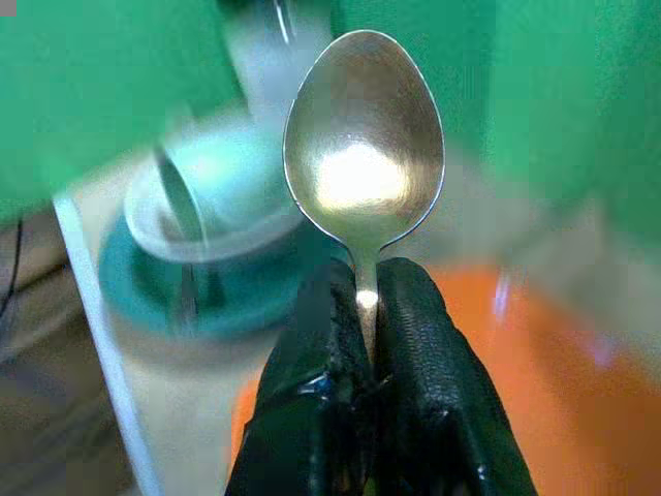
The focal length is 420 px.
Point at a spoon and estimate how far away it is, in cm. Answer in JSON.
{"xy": [364, 154], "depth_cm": 11.9}
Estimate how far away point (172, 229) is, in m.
0.31
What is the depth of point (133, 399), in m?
0.28
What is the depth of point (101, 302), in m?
0.34
